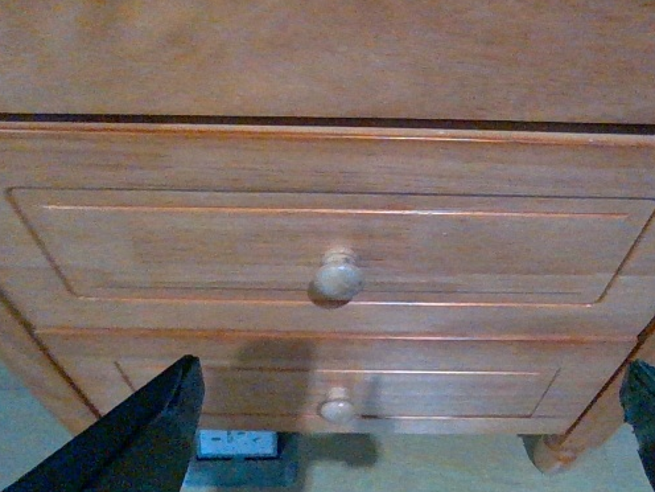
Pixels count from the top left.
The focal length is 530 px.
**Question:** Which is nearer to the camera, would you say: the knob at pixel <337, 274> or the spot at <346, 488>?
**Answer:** The knob at pixel <337, 274>.

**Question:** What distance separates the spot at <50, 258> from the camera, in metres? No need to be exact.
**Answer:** 0.27 m.

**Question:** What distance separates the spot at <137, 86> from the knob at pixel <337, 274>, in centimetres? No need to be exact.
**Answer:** 11 cm.

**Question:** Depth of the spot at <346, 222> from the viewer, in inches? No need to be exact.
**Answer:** 9 in.

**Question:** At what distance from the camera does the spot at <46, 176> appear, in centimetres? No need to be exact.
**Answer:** 23 cm.

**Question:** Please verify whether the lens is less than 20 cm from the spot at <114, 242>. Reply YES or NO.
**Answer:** NO.

